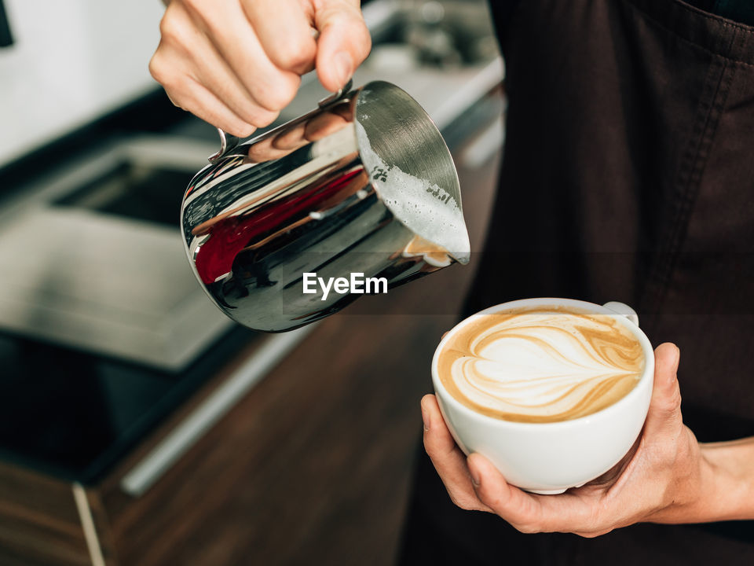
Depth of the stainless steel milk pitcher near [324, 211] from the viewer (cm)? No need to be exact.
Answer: 45 centimetres
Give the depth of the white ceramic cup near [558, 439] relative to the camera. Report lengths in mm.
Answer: 452 millimetres
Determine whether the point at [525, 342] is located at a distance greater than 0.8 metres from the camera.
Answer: no
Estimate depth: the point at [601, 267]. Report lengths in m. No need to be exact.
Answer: 0.63 metres
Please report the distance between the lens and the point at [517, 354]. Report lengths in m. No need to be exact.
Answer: 0.51 metres
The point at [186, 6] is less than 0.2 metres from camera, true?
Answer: no
